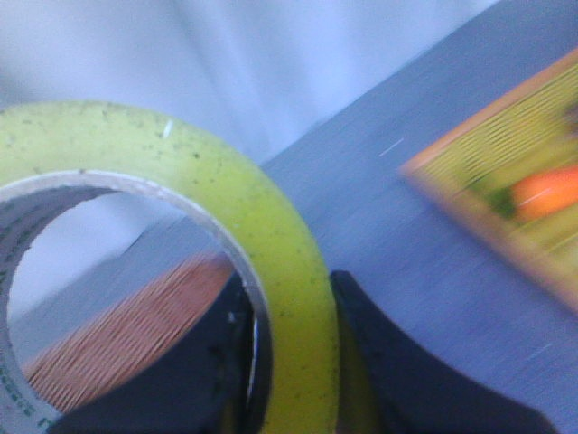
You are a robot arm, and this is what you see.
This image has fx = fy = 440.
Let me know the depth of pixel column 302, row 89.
49.5cm

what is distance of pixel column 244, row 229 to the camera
9.1cm

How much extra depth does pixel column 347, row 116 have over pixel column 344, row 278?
45.4cm

